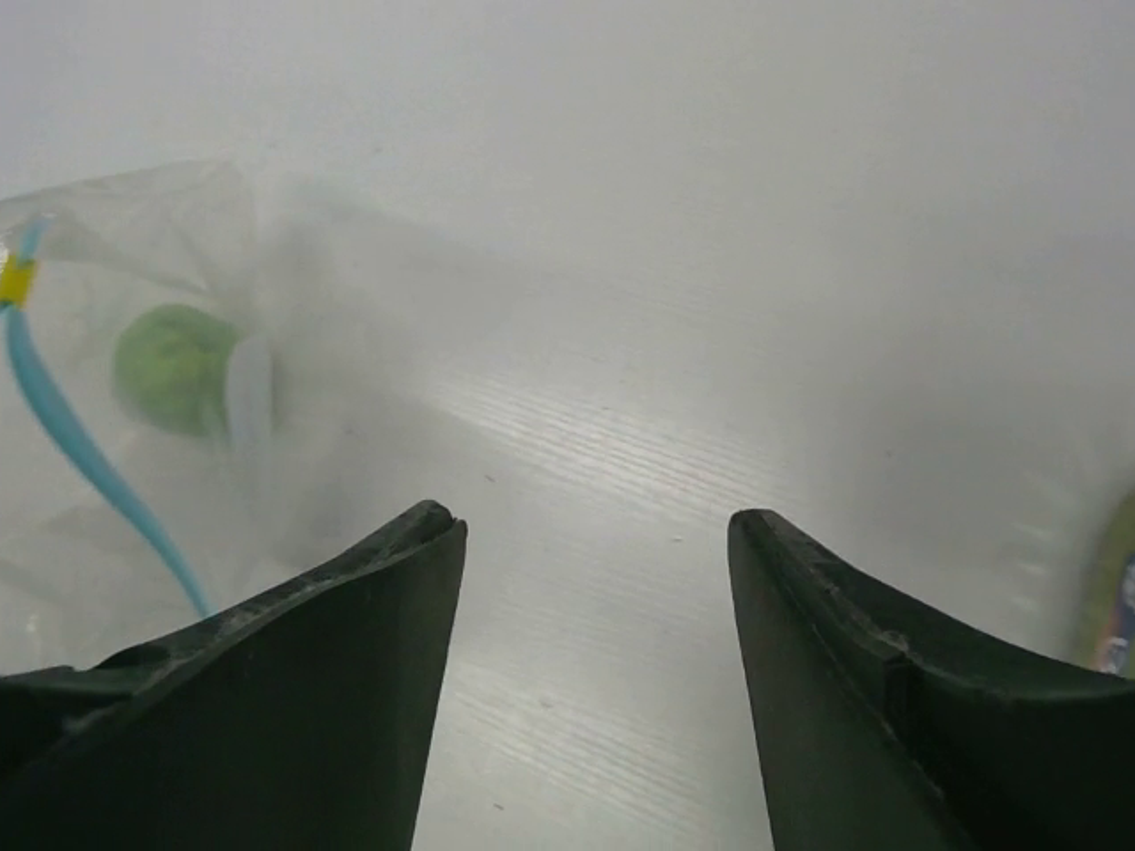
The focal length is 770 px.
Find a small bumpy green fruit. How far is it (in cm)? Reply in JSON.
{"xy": [176, 344], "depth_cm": 46.1}
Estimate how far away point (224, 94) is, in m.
0.501
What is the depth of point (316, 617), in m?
0.087
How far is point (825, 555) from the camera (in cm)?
11.2
